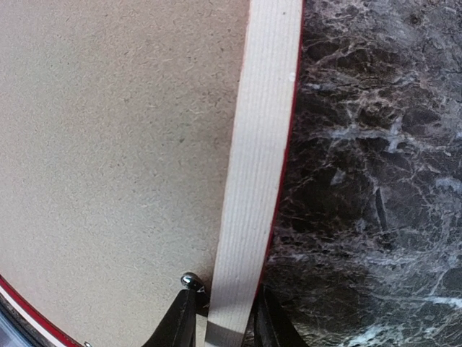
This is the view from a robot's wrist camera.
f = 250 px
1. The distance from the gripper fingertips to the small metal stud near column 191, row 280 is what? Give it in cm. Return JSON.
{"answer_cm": 1.6}
